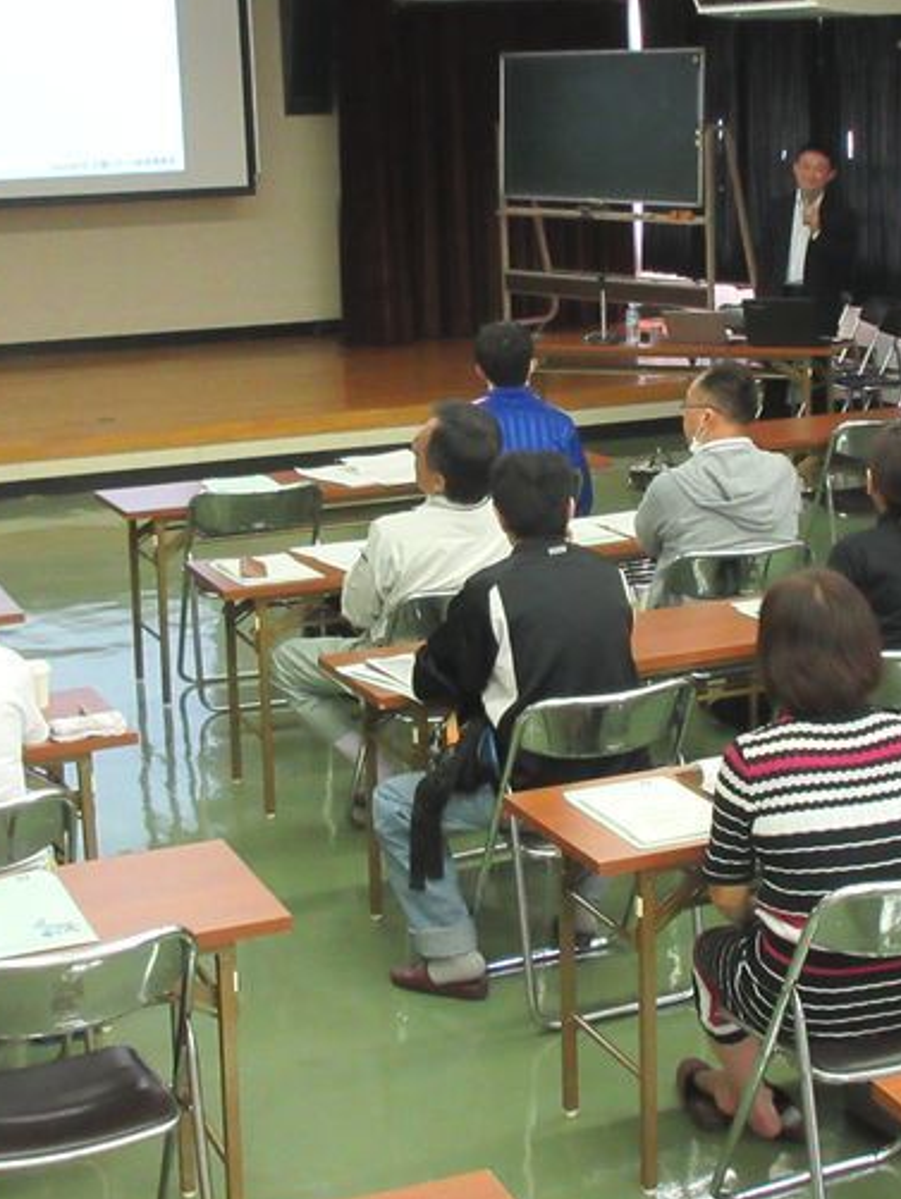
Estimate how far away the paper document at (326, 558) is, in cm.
581.4
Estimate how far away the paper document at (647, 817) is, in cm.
363.5
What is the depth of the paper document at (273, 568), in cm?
561.3
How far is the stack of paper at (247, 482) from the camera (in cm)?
653.1
